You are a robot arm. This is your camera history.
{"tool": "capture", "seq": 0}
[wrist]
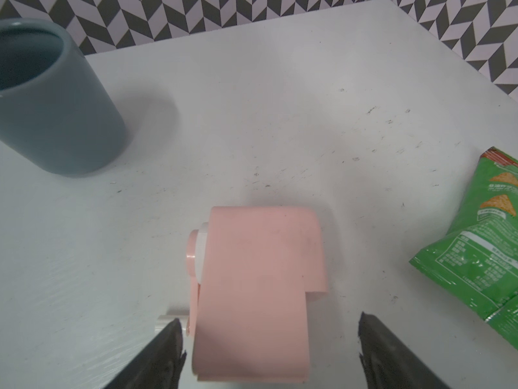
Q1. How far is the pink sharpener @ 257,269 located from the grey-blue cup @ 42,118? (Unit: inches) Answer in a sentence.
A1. A straight line from the pink sharpener @ 257,269 to the grey-blue cup @ 42,118 would be 6.6 inches long.

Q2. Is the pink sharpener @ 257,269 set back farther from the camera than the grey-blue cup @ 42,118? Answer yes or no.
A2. No

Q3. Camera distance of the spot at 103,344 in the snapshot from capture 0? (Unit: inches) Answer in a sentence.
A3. The spot at 103,344 in the snapshot from capture 0 sits 5.1 inches from the camera.

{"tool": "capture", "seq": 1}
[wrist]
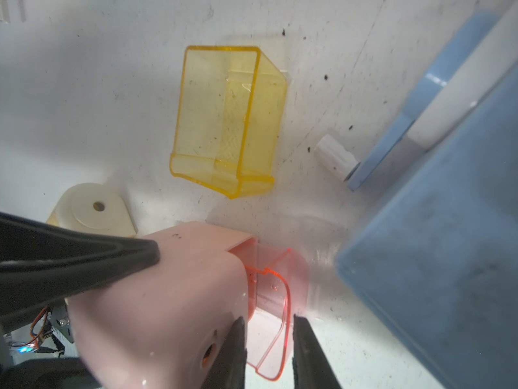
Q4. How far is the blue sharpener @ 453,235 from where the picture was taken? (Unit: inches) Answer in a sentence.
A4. The picture puts the blue sharpener @ 453,235 at a depth of 2.0 inches.

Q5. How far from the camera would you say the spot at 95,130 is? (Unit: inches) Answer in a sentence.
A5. The spot at 95,130 lies at roughly 7.9 inches from the camera.

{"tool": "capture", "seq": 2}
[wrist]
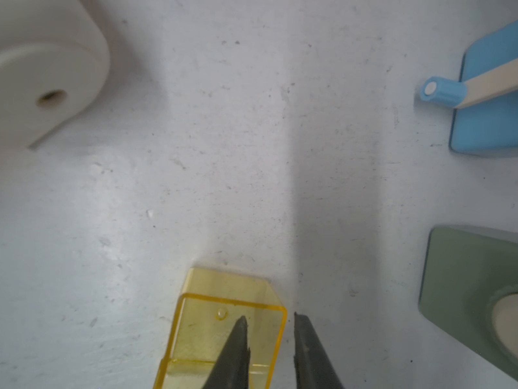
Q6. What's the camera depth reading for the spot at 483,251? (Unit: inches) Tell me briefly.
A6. The spot at 483,251 sits 4.4 inches from the camera.

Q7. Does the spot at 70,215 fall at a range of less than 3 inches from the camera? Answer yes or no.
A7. No

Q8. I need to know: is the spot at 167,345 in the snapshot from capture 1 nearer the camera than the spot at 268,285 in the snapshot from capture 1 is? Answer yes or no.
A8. Yes

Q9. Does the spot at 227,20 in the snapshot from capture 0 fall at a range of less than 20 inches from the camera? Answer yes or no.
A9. Yes

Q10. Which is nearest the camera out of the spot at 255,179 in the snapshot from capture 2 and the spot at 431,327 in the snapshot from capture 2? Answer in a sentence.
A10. Checking the spot at 255,179 in the snapshot from capture 2 against the spot at 431,327 in the snapshot from capture 2, the one with less depth is the spot at 255,179 in the snapshot from capture 2.

